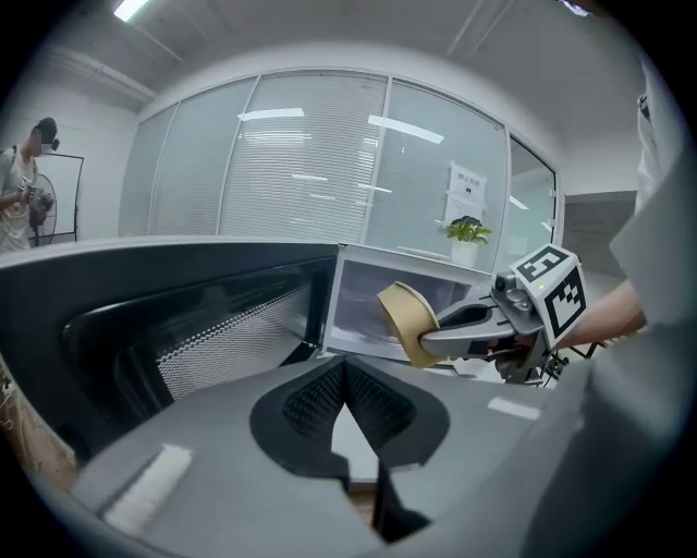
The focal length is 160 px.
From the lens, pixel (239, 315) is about 126 millimetres away.
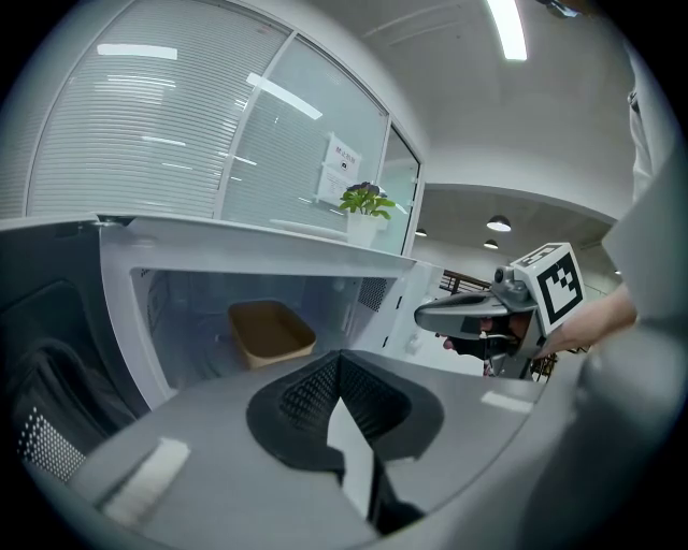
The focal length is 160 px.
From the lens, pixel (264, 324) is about 301 millimetres away.
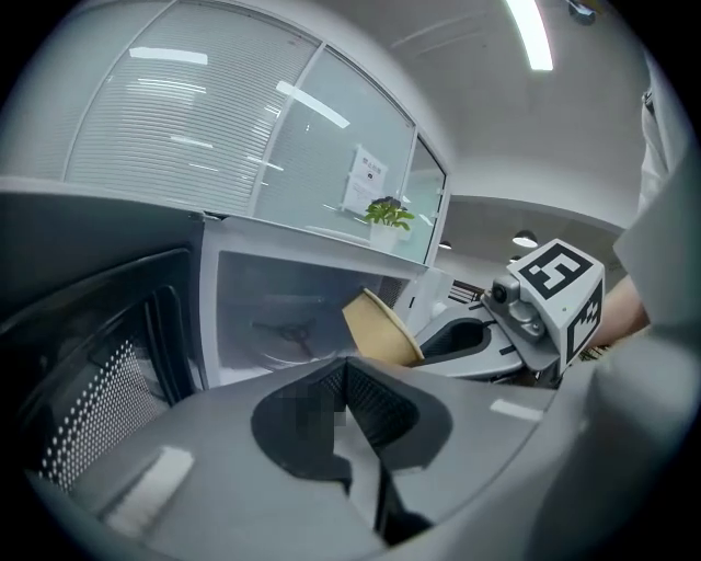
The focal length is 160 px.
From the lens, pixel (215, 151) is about 528 millimetres away.
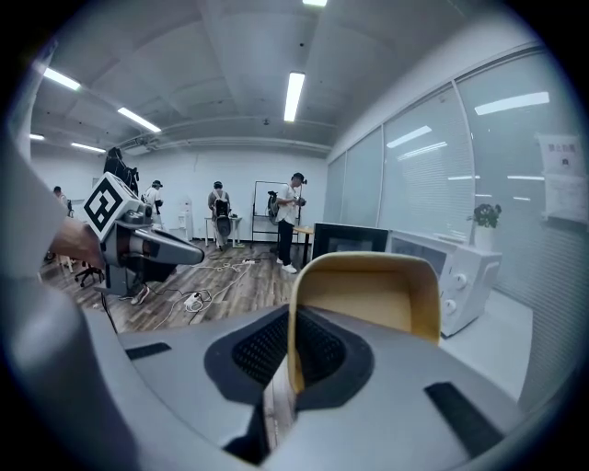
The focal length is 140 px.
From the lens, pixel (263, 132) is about 3038 millimetres away.
